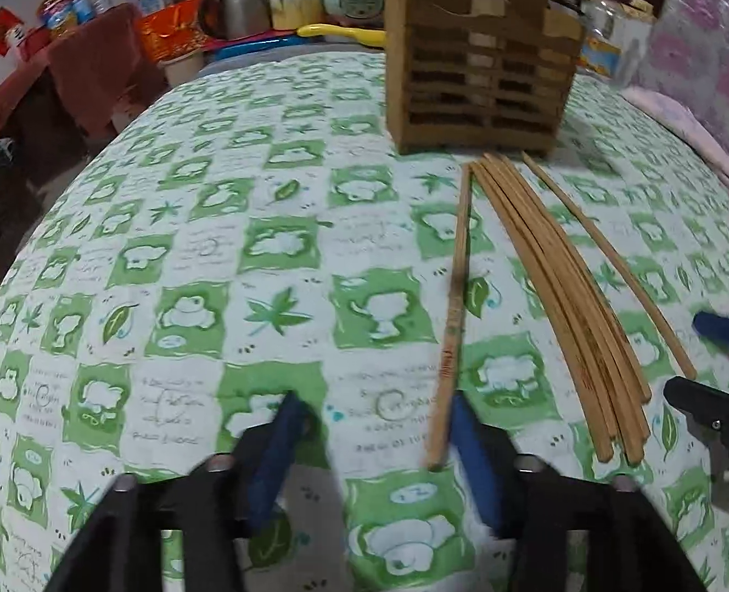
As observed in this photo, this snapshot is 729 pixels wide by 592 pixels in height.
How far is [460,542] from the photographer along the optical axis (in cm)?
8.8

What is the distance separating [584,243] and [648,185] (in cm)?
17.7

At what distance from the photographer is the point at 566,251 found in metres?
0.170

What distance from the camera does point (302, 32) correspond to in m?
0.573

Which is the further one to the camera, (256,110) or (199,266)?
(256,110)

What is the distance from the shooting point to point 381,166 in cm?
22.3

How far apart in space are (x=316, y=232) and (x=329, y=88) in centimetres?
26.1

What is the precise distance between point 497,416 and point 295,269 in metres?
0.115

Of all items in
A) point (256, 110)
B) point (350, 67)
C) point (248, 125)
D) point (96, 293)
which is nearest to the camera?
point (96, 293)

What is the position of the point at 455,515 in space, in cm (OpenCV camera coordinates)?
(3.1, 7.5, 9.5)

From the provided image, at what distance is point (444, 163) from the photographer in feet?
0.746

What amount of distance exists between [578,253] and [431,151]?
132mm

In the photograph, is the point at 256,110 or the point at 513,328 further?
the point at 256,110

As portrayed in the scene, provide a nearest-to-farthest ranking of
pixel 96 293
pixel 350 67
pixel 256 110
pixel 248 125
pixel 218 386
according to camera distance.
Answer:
1. pixel 218 386
2. pixel 96 293
3. pixel 248 125
4. pixel 256 110
5. pixel 350 67

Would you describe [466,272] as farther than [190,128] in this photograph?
No

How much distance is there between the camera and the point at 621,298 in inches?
6.13

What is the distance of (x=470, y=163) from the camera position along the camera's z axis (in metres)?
0.225

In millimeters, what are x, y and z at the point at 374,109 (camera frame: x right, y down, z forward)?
(8, -181, 291)

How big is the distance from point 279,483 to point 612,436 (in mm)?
132

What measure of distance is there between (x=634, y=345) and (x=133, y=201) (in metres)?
0.352

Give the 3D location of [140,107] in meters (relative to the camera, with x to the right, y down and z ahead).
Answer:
(-1.339, -1.142, 1.454)

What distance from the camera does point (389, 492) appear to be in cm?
10.1

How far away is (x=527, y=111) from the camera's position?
0.218 meters
